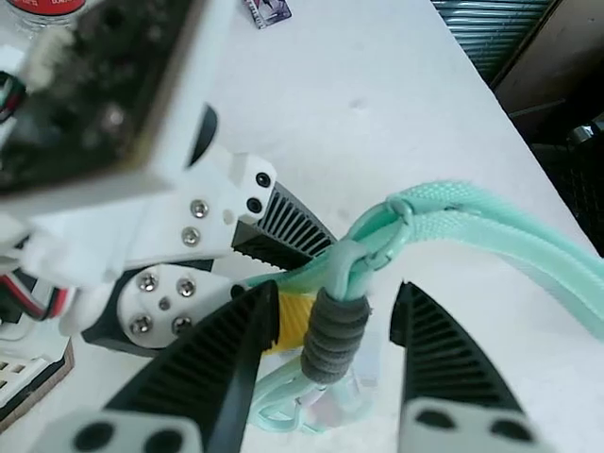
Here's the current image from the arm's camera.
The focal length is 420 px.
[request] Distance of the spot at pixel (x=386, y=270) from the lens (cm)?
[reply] 38.2
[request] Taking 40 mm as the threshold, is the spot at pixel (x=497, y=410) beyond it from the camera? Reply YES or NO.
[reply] YES
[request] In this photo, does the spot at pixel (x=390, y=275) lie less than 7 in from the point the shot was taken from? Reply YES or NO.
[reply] NO
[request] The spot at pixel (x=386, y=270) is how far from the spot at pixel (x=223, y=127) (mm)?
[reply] 196
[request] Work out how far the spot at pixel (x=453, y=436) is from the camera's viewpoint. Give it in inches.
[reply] 2.8
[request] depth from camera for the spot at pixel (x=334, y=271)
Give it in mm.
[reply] 133
